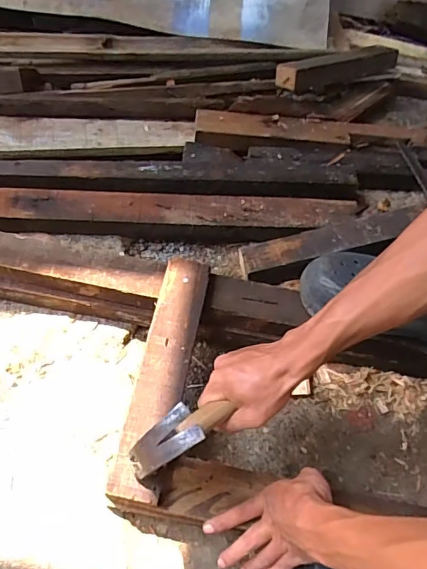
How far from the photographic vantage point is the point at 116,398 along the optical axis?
652mm

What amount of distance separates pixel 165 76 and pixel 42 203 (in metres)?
0.374

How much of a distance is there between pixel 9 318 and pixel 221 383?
38.9 centimetres

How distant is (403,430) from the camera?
676mm

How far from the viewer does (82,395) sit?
649 millimetres

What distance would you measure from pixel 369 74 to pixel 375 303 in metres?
0.709

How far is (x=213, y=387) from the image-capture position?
1.604ft

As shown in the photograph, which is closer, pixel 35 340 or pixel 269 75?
pixel 35 340

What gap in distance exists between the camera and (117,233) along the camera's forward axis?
790 millimetres

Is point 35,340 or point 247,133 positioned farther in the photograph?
point 247,133

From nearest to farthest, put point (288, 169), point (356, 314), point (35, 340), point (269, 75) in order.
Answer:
point (356, 314), point (35, 340), point (288, 169), point (269, 75)

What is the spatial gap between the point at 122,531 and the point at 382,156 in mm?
778

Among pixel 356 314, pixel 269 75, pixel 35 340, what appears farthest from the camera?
pixel 269 75

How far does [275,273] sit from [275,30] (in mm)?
565

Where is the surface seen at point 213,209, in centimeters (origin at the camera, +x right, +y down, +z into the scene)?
(-0.4, -12.0, 78.8)

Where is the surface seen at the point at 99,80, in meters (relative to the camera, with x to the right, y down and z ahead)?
(-0.228, -0.395, 0.929)

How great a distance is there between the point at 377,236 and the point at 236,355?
14.52 inches

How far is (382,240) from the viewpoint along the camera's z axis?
73.9 centimetres

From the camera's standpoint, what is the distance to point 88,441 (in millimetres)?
617

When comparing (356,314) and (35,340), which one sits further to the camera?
(35,340)

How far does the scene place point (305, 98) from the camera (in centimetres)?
100.7

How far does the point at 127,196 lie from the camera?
30.77 inches

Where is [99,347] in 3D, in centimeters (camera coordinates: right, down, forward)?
(-17.4, 9.9, 68.8)
